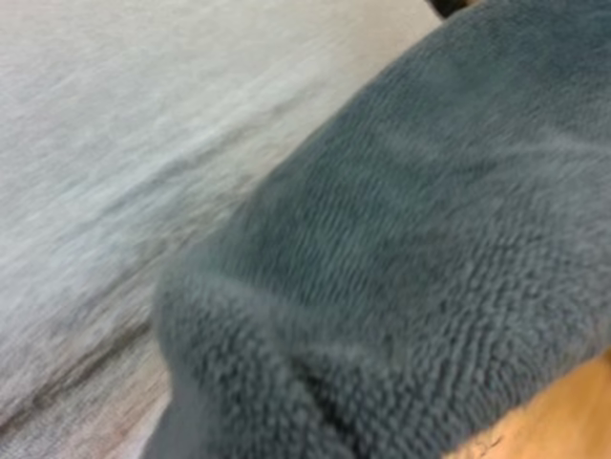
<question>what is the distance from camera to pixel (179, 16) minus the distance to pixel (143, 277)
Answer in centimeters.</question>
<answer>The gap is 6.7 centimetres.</answer>
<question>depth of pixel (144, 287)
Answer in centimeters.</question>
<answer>Pixel (144, 287) sits about 34.2 centimetres away.</answer>
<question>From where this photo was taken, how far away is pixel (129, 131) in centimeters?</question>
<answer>Approximately 36.8 centimetres.</answer>
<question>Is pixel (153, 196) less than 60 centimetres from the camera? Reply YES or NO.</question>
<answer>YES</answer>
